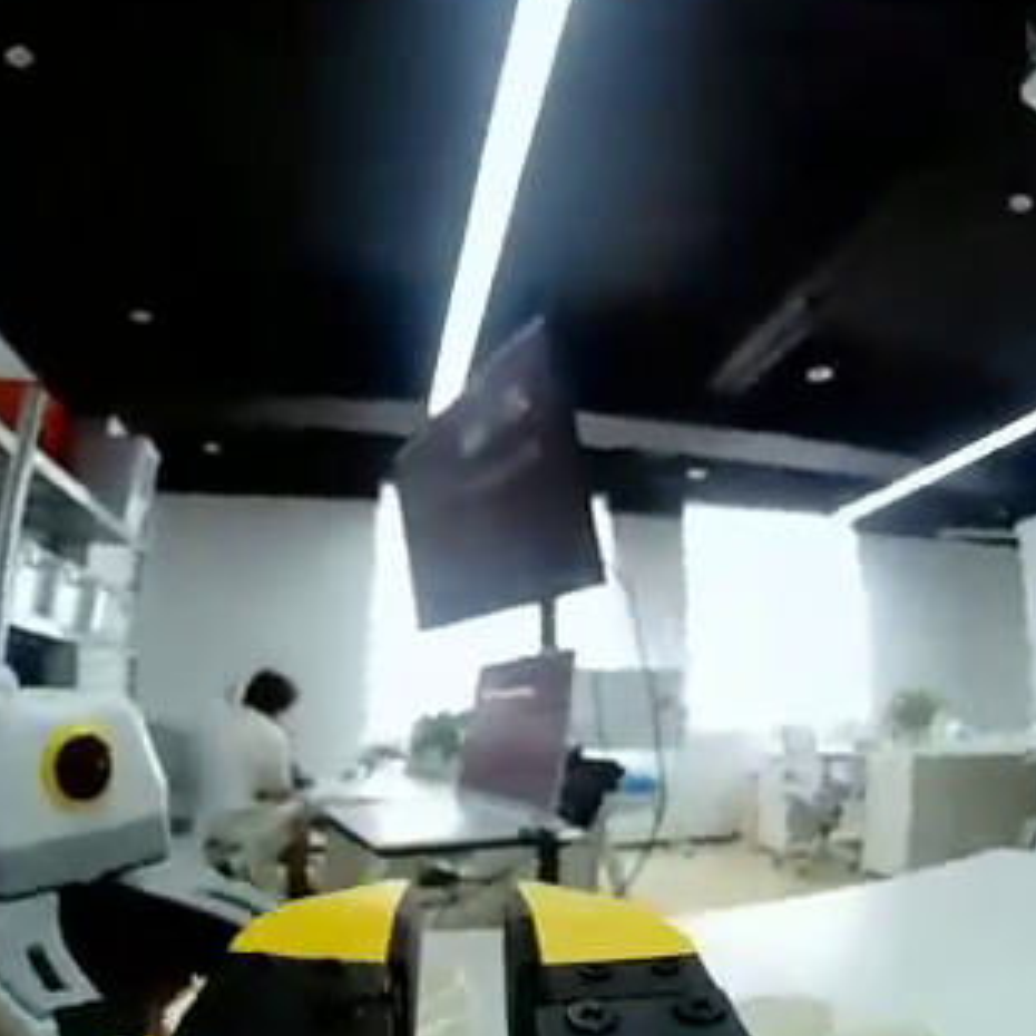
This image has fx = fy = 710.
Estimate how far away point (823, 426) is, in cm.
413.2
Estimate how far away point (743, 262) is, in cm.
268.3
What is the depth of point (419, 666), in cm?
478.7
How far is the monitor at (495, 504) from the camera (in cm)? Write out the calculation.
Physical size ≈ 35.2 cm
Edges: (474, 376), (513, 606)
Size in pixels = √((513 - 474)² + (606 - 376)²) = 233 px
Depth = focal length × physical size / size in pixels = 710 × 35.2 / 233 = 107.3 cm
